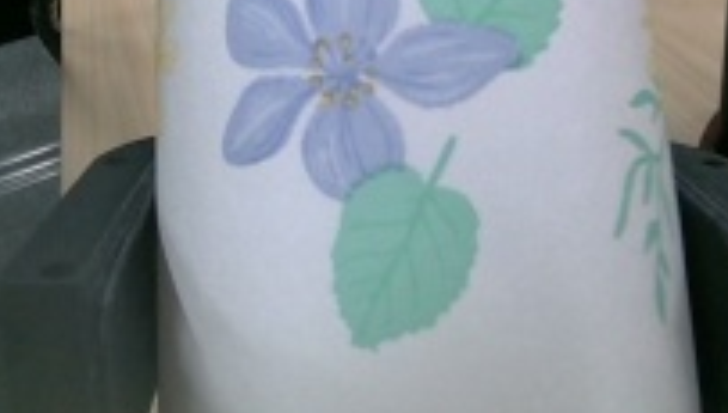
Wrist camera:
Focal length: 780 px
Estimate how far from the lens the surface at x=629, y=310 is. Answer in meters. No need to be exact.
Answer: Around 0.06 meters.
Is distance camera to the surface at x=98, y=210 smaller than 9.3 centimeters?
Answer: Yes.
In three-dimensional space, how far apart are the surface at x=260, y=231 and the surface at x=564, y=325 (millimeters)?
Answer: Around 24 millimeters.
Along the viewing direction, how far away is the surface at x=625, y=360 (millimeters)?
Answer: Around 62 millimeters.
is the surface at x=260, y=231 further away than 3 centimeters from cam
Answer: Yes.
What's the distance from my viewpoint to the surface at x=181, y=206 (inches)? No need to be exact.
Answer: Around 3 inches.
